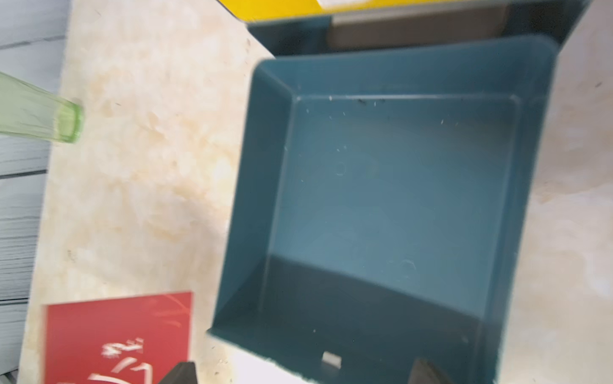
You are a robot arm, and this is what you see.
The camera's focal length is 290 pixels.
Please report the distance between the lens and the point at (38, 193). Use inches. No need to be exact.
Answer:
20 in
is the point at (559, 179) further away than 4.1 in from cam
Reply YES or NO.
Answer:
YES
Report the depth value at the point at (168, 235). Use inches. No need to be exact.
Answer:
13 in
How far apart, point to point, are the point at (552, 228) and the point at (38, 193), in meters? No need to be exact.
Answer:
0.73 m
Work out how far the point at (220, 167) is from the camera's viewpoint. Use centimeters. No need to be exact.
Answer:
31 cm
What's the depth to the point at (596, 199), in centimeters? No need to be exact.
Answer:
17 cm
